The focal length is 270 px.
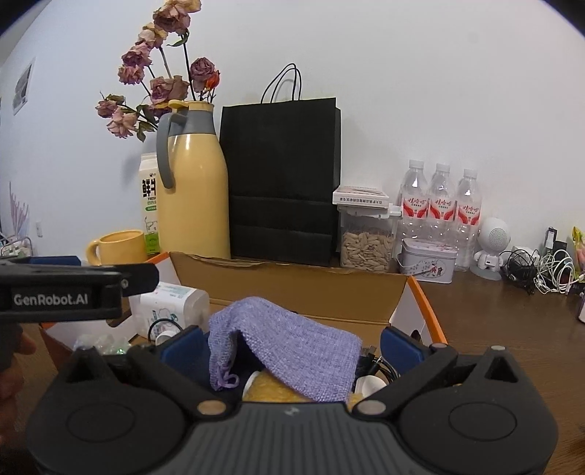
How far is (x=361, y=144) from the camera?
1.798ft

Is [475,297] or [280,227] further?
[280,227]

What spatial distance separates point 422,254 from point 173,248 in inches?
17.60

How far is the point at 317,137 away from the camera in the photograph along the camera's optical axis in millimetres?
461

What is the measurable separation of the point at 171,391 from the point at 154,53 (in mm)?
942

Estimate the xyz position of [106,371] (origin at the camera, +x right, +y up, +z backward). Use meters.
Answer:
(-0.056, -0.032, -0.063)

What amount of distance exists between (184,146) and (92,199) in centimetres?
73.2

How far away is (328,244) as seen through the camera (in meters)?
0.51

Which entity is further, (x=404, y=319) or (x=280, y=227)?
(x=280, y=227)

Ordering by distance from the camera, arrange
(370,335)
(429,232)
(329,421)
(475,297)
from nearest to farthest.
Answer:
(329,421)
(370,335)
(475,297)
(429,232)

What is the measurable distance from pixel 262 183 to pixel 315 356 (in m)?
0.42

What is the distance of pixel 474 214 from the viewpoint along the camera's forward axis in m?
0.47

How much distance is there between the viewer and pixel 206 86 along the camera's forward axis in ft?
1.24

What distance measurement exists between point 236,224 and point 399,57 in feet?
1.77

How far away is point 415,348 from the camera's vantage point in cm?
10.0

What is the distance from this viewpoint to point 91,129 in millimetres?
728

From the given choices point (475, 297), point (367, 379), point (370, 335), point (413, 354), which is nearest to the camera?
point (413, 354)

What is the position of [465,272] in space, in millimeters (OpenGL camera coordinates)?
(380, -20, -512)

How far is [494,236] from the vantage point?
1.514 ft

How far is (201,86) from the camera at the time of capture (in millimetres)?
425

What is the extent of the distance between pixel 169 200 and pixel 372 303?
356 mm

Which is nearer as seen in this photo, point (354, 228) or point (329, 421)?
point (329, 421)

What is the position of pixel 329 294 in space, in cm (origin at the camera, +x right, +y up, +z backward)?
(4.5, -3.8, -32.8)
